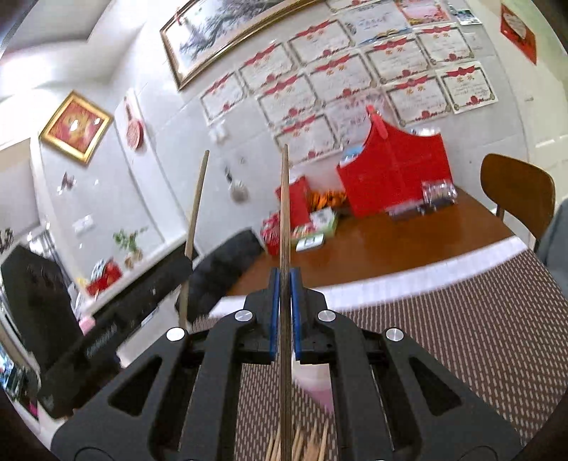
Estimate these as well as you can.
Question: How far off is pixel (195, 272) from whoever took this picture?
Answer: Roughly 75.4 centimetres.

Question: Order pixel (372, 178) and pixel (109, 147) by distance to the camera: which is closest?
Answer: Pixel (372, 178).

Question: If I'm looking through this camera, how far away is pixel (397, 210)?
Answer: Roughly 67.2 centimetres.

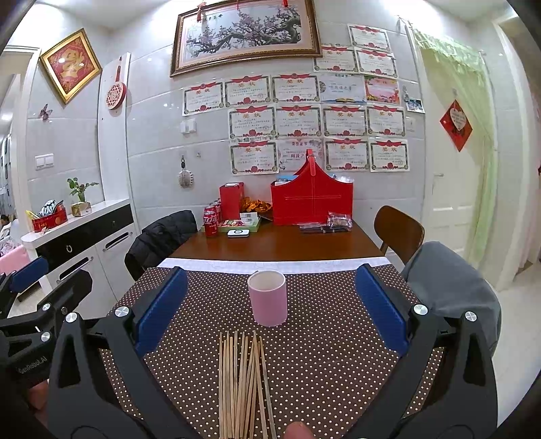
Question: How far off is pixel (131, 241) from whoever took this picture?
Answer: Roughly 128.8 centimetres.

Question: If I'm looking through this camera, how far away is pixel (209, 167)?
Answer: Roughly 121.2 centimetres.

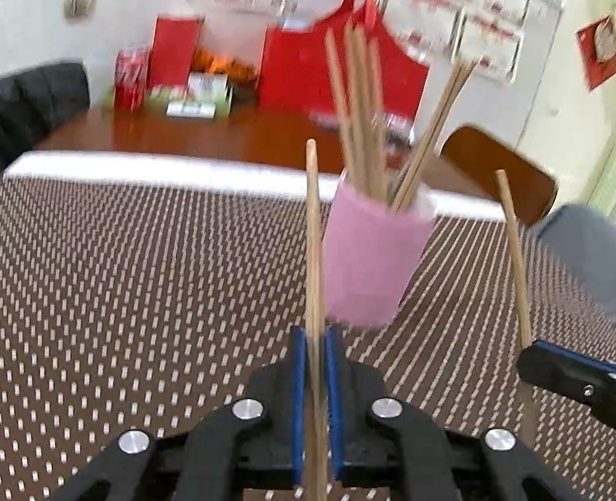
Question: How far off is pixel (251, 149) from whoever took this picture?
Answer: Roughly 58.3 centimetres.

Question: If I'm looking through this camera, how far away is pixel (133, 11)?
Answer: Roughly 75.9 centimetres.

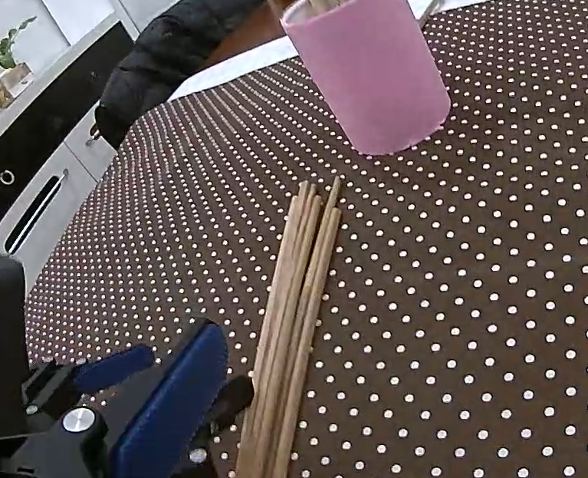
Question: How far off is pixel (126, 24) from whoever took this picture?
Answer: Roughly 138.6 centimetres.

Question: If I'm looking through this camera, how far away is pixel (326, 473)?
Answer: Roughly 19.3 centimetres.

